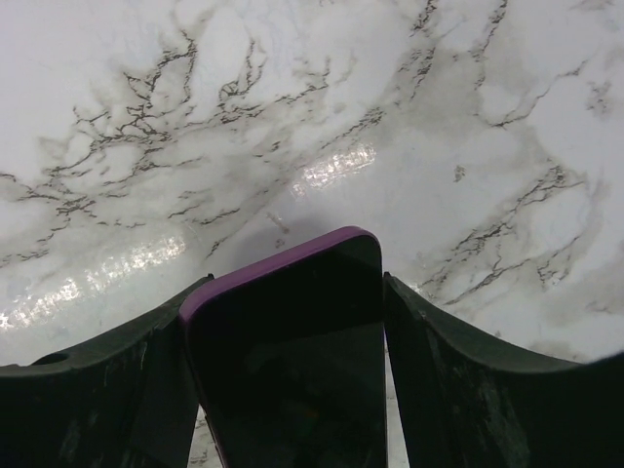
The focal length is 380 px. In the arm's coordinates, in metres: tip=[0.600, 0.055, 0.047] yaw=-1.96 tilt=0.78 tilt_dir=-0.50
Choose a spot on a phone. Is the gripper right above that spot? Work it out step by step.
Phone: pixel (285, 331)
Going straight down, the gripper lands at: (298, 286)
Error right in the image ≈ -0.006 m
Error up in the image ≈ -0.009 m
Image right, in the arm's axes = (cos(yaw), sin(yaw)) = (cos(-1.96), sin(-1.96)) = (-0.379, -0.925)
Image up, in the arm's axes = (-sin(yaw), cos(yaw)) = (0.925, -0.379)
Move = error right × image right + error up × image up = -0.006 × (-0.379, -0.925) + (-0.009) × (0.925, -0.379) = (-0.006, 0.009) m
Target = tip + move = (0.600, 0.055) + (-0.006, 0.009) = (0.594, 0.064) m
Length of the move = √((-0.006)² + 0.009²) = 0.011 m
Lined up (within 0.02 m)? 0.011 < 0.02, so yes
